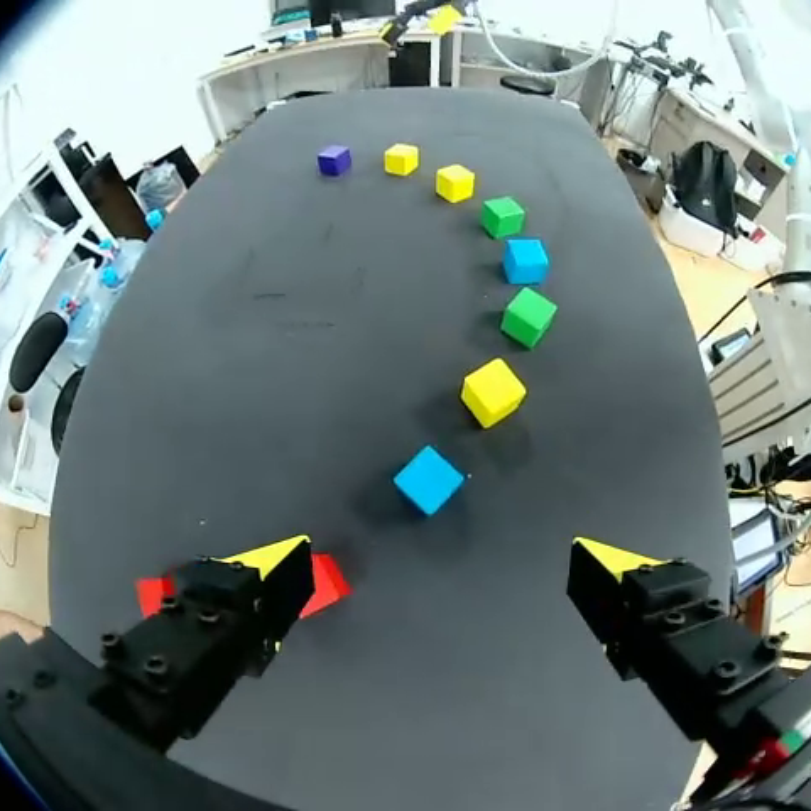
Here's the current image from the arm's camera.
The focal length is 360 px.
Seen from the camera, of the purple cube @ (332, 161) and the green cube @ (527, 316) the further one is the purple cube.
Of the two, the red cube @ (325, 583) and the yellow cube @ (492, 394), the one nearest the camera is the red cube.
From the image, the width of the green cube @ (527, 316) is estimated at 35 millimeters.
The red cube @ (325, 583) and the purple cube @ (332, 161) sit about 448 millimeters from each other.
